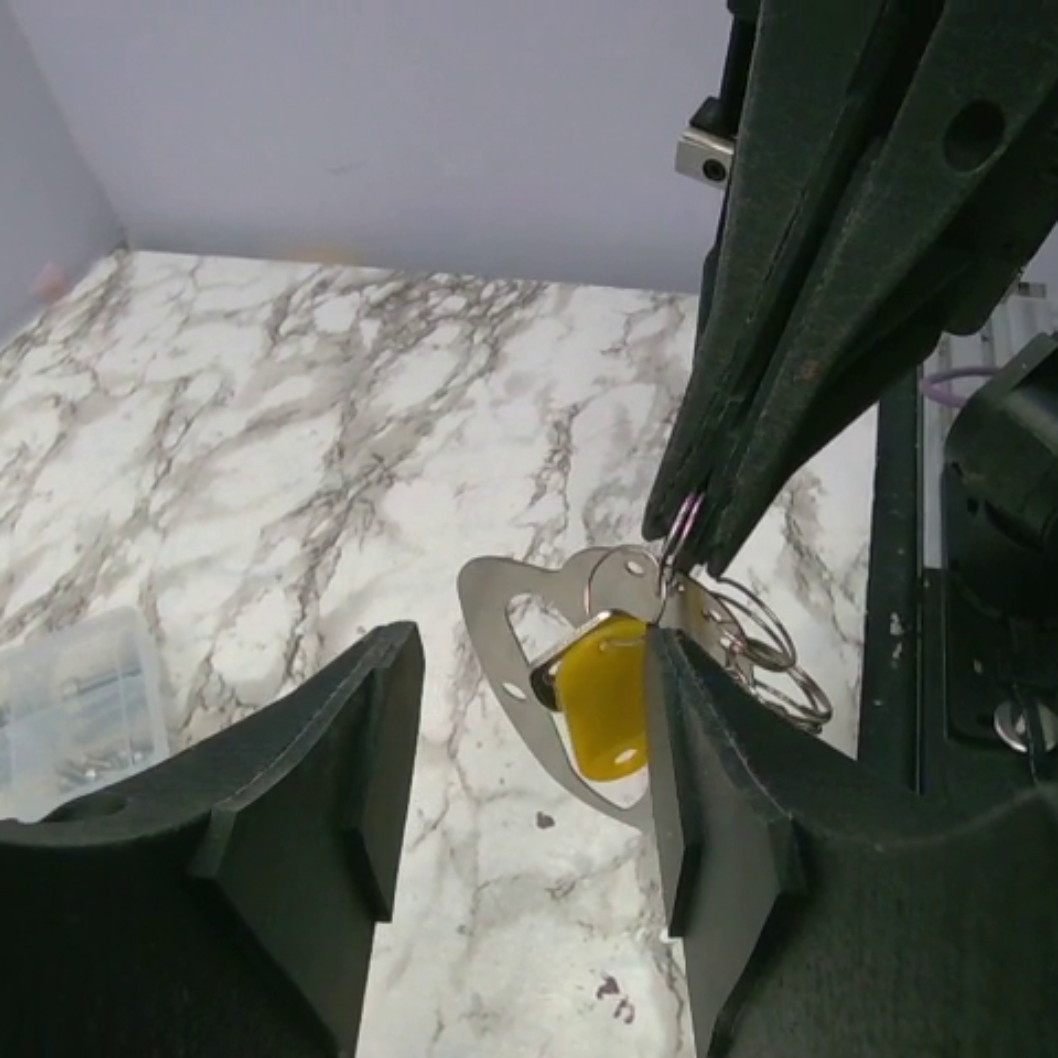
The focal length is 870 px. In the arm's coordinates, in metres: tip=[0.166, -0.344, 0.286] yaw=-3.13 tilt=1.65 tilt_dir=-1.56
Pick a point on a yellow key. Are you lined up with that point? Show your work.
Yellow key: at (598, 677)
Spot straight below the gripper: (545, 720)
Offset right in the picture ≈ 0.011 m
Offset up in the picture ≈ 0.004 m
Picture right, in the arm's axes = (cos(yaw), sin(yaw)) = (cos(-3.13), sin(-3.13)) = (-1.000, -0.012)
Picture up, in the arm's axes = (-sin(yaw), cos(yaw)) = (0.012, -1.000)
Move = offset right × picture right + offset up × picture up = 0.011 × (-1.000, -0.012) + 0.004 × (0.012, -1.000) = (-0.011, -0.004) m
Goal = tip + move = (0.166, -0.344) + (-0.011, -0.004) = (0.155, -0.348) m
Length of the move = √((-0.011)² + (-0.004)²) = 0.012 m
Lined up (within 0.02 m)? 0.012 < 0.02, so yes
